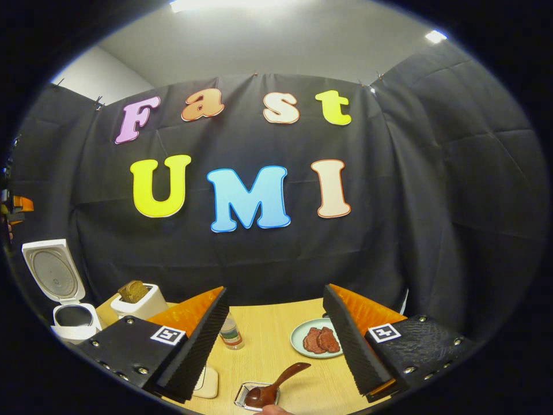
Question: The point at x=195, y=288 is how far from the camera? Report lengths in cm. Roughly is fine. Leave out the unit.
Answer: 73

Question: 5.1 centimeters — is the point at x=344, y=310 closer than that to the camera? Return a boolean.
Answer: False

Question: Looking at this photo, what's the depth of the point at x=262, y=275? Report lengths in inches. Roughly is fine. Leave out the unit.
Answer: 29

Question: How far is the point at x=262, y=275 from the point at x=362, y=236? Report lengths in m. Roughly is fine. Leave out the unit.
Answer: 0.49

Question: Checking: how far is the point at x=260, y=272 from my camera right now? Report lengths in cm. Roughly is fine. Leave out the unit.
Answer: 75

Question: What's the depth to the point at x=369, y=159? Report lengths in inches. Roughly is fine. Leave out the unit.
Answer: 32

